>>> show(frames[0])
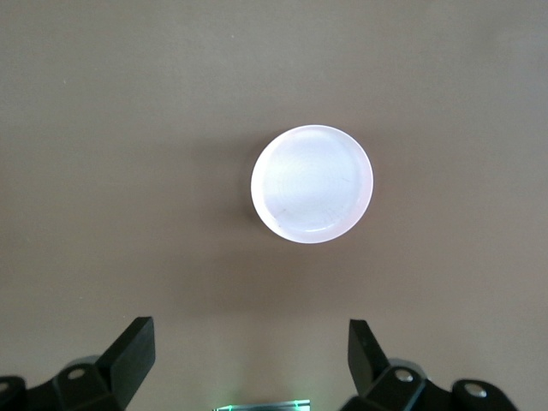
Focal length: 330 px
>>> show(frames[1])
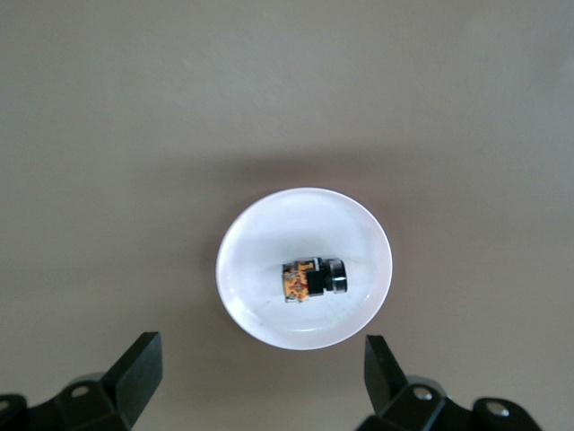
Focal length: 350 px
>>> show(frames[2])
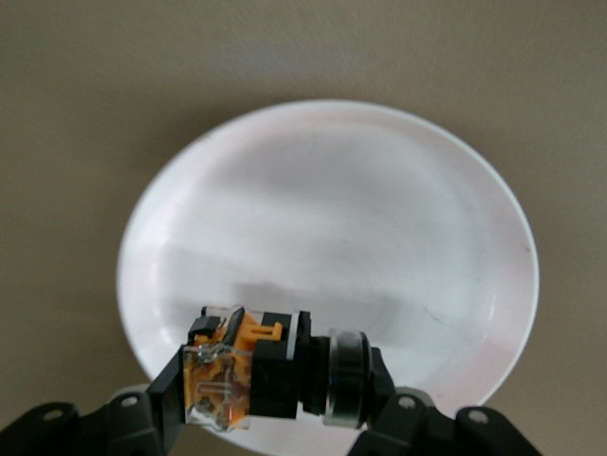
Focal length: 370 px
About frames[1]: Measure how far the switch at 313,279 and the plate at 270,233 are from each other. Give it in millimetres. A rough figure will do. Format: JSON {"answer_mm": 66}
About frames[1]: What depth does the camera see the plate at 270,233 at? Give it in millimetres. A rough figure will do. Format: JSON {"answer_mm": 370}
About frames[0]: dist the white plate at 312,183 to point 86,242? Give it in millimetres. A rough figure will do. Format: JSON {"answer_mm": 375}
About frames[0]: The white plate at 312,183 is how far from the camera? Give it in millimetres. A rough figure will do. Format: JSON {"answer_mm": 515}
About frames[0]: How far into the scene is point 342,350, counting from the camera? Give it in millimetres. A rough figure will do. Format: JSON {"answer_mm": 621}
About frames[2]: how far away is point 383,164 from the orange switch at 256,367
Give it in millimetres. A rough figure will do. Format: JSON {"answer_mm": 94}
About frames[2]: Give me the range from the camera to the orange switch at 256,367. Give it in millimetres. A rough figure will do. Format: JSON {"answer_mm": 120}
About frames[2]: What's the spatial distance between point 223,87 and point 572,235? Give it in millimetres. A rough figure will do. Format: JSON {"answer_mm": 168}
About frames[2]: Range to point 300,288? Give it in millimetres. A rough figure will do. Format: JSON {"answer_mm": 178}
